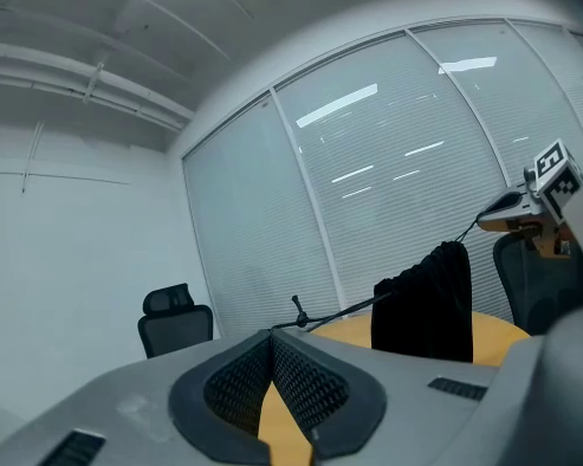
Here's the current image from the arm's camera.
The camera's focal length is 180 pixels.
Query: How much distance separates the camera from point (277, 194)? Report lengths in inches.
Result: 45.1 in.
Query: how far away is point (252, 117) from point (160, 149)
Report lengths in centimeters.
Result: 115.6 cm.
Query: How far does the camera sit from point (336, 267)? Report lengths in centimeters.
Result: 100.6 cm.
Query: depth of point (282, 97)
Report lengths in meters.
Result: 1.124 m.
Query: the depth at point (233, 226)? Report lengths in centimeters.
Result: 128.3 cm.
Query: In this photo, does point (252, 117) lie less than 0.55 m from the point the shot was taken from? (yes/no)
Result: No.
